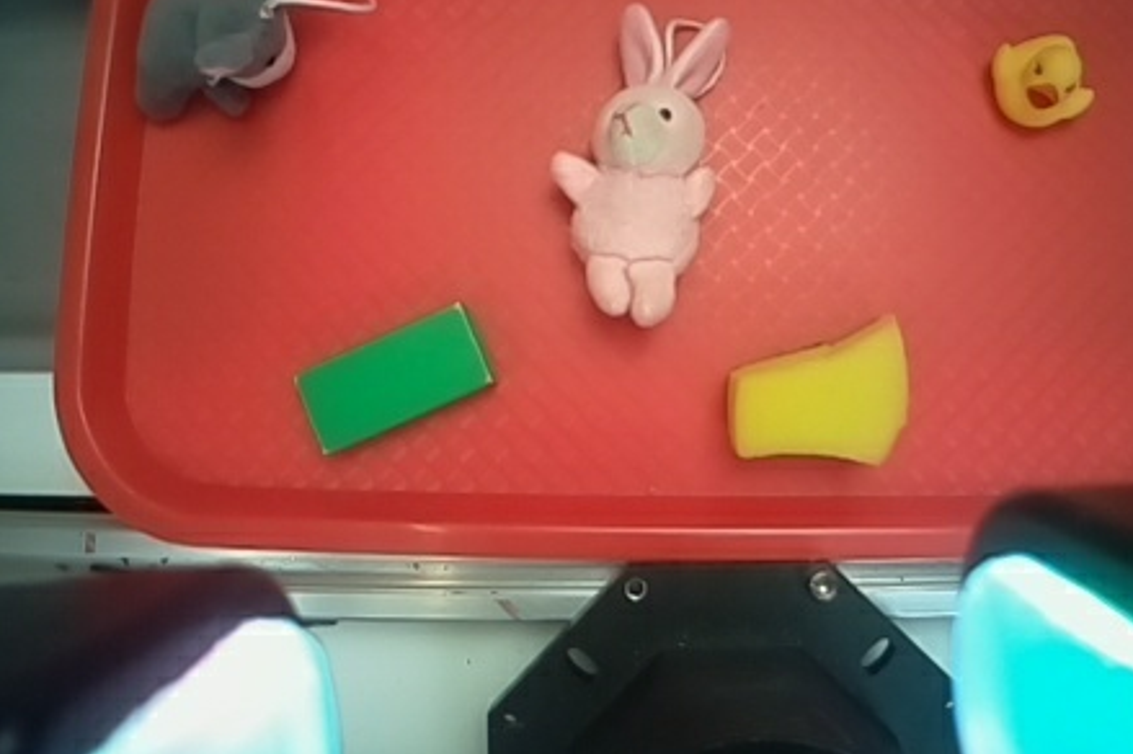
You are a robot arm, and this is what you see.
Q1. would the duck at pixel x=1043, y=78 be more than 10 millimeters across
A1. yes

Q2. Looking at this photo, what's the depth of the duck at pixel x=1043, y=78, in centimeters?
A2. I'd estimate 28.1 centimeters.

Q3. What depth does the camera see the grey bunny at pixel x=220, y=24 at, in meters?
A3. Approximately 0.267 meters.

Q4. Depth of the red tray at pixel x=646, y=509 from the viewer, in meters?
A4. Around 0.272 meters.

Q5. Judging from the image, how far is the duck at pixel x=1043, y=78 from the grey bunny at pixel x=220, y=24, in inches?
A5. Around 10.7 inches, point to point.

